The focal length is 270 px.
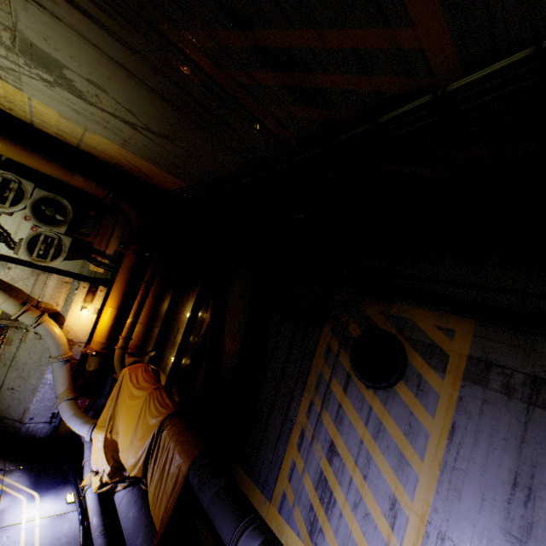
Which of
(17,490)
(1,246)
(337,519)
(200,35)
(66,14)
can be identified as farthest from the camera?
(1,246)

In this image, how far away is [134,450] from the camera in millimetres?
5496

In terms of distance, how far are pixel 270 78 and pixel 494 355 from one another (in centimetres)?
380

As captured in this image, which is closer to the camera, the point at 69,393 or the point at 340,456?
the point at 340,456

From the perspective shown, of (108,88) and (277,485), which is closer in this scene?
(108,88)

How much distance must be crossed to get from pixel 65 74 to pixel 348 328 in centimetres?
552

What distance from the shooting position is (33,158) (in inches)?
237

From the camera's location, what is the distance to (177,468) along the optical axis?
4430 millimetres

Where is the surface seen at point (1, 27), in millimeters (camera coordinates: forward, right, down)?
(3262, -3246, -2930)

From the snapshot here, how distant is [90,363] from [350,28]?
8616mm

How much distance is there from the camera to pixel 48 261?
641 cm

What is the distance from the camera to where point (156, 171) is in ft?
21.3

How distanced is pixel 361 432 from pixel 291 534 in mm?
1930

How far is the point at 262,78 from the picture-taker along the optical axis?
2.75 meters

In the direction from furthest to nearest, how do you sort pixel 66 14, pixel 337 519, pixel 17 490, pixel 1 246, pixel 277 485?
pixel 1 246 → pixel 17 490 → pixel 277 485 → pixel 337 519 → pixel 66 14

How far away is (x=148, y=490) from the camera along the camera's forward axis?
5.38 meters

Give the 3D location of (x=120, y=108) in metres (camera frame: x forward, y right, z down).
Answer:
(4.21, -2.35, -2.53)

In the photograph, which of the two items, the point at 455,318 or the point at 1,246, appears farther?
the point at 1,246

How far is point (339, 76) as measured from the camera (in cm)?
244

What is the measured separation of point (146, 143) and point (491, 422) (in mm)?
6604

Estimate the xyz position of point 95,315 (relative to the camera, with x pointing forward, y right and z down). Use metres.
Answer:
(7.36, -4.80, 1.14)

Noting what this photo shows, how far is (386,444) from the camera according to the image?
3.52 m

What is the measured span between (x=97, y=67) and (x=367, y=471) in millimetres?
6212
